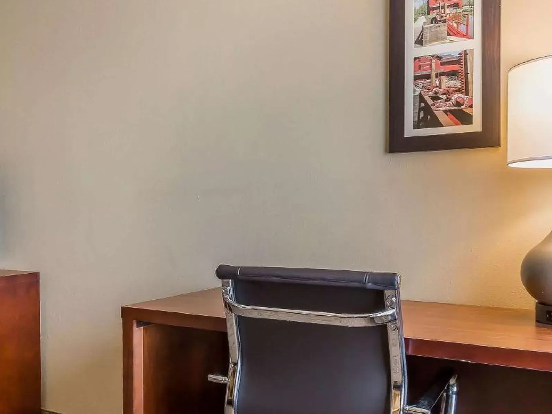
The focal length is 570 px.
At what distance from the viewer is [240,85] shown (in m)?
2.22

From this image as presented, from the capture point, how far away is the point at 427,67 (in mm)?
1930

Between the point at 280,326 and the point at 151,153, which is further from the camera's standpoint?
the point at 151,153

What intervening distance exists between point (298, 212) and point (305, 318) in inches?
32.6

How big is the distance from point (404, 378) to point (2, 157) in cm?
233

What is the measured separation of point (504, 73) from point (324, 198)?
655 millimetres

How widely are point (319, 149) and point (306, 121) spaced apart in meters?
0.12

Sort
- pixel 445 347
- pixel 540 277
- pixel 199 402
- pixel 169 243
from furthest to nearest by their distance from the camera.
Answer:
pixel 169 243 > pixel 199 402 > pixel 540 277 > pixel 445 347

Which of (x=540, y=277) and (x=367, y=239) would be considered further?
(x=367, y=239)

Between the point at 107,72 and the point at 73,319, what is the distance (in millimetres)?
1146

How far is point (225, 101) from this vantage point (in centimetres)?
225

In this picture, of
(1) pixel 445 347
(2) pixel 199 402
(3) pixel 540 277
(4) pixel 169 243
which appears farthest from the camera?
(4) pixel 169 243

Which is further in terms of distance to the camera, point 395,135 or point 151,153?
point 151,153

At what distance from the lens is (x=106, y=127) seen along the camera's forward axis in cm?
250

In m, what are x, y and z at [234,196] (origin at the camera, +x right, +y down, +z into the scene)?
(-0.16, -0.04, 2.20)

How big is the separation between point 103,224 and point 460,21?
1.58m

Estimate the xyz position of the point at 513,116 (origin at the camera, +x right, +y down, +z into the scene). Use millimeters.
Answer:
(589, -222, 1569)

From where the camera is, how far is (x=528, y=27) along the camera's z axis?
6.03 feet

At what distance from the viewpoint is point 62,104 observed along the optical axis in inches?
103

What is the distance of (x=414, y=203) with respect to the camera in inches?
76.5

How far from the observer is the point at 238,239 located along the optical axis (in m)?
2.19

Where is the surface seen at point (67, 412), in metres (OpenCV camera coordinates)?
(-0.99, 0.98, 2.57)

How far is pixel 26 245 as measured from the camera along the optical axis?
269cm
